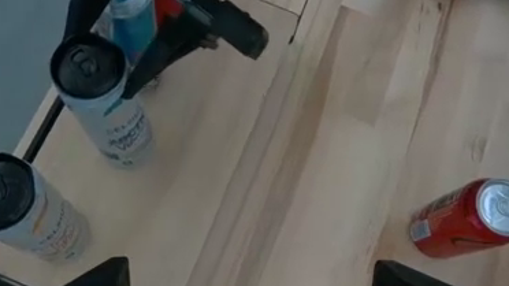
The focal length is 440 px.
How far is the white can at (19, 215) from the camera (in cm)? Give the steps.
True size ≈ 5.3 cm
Edge pixels: (5, 243), (40, 174)
Size in the image = √((40 − 5)² + (243 − 174)²) = 77 px
Depth = focal length × true size ÷ size in the image = 440 × 5.3 ÷ 77 = 30.3 cm
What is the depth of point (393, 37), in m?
0.583
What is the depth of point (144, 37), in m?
0.397
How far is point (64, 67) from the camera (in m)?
0.320
